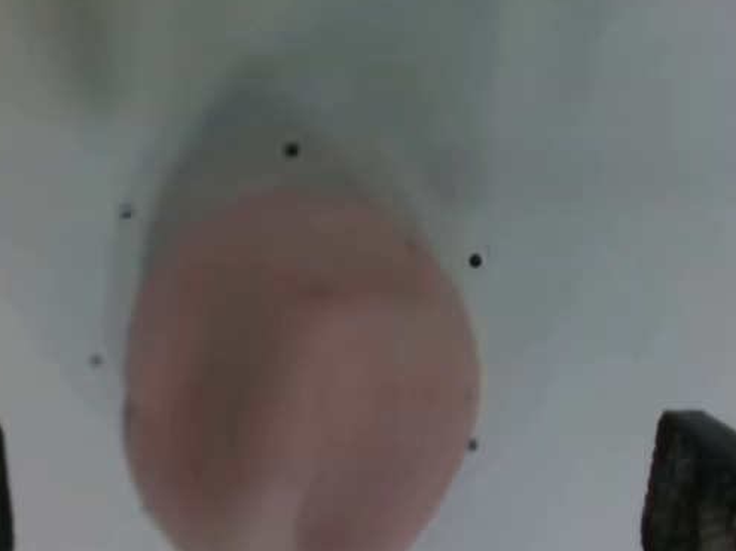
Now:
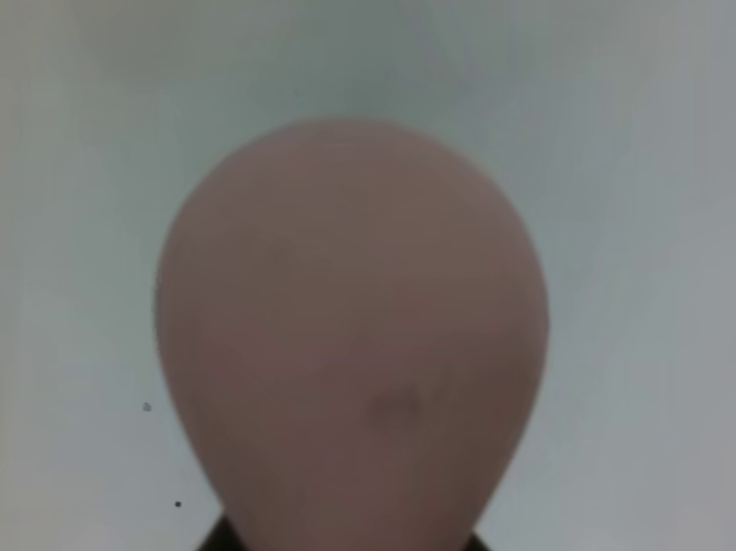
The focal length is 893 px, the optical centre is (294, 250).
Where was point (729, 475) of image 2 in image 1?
out of view
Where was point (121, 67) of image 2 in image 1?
out of view
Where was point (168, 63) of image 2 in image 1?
out of view
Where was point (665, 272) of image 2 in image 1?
out of view
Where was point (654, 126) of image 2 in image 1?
out of view
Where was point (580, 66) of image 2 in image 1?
out of view
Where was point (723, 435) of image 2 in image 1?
out of view
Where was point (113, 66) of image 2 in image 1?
out of view
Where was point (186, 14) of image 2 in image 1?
out of view
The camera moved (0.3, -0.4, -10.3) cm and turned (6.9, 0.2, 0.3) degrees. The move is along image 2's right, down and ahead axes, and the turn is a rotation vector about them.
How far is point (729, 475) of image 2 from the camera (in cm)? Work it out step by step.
Match in image 1: out of view, so can't triangulate
Depth by eye ≈ 28.5 cm
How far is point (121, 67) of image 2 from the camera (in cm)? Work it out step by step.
Match in image 1: out of view, so can't triangulate
Depth by eye ≈ 26.8 cm
